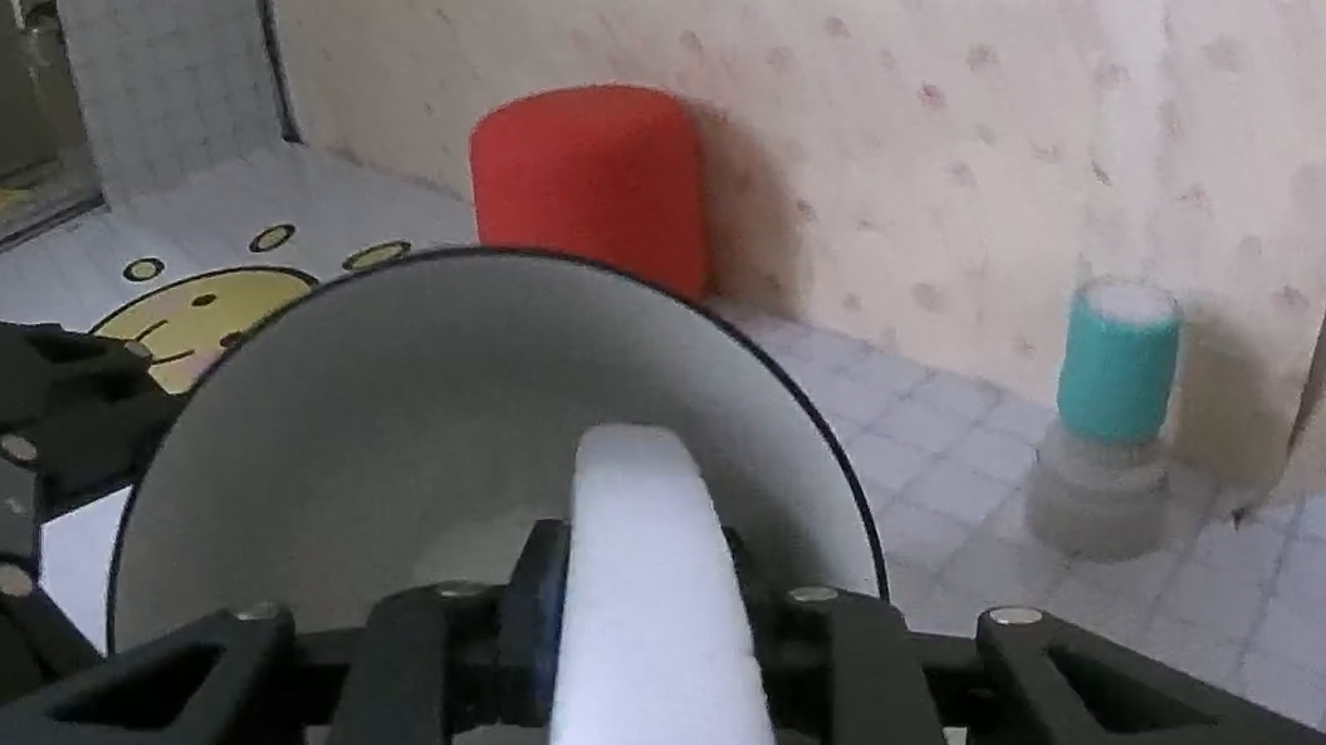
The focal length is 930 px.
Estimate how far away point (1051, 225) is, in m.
0.23
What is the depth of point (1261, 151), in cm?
17.4
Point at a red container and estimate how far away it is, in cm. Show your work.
Pixel: (592, 172)
Edges: (475, 205), (702, 187)
Span in pixels = √((702 - 475)² + (205 - 187)²) = 228 px
Real span ≈ 7.5 cm
Depth = focal length × real span / span in pixels = 930 × 7.5 / 228 = 30.6 cm
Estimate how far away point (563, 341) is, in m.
0.14
